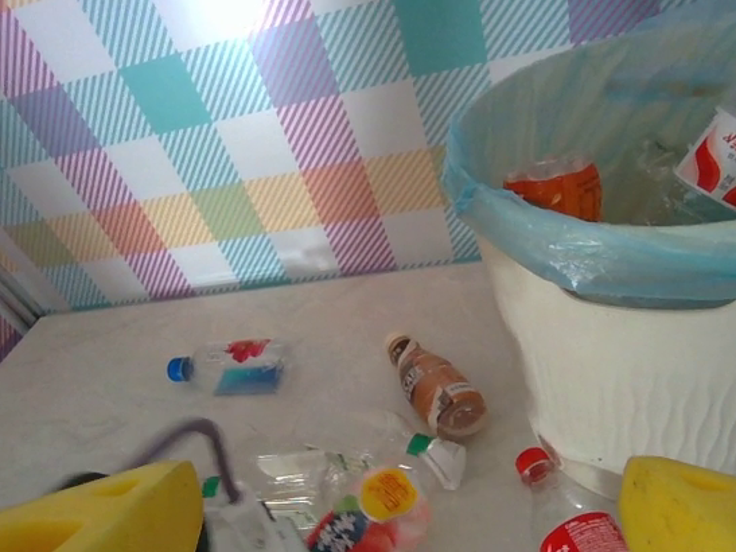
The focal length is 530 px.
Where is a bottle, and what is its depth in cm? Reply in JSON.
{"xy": [581, 541], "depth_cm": 37.0}
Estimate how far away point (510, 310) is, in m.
0.346
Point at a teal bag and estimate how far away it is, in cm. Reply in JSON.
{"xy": [557, 107], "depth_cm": 40.2}
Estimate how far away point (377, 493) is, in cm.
38.1
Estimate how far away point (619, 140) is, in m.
0.415
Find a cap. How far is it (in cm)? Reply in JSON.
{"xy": [180, 366], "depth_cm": 65.7}
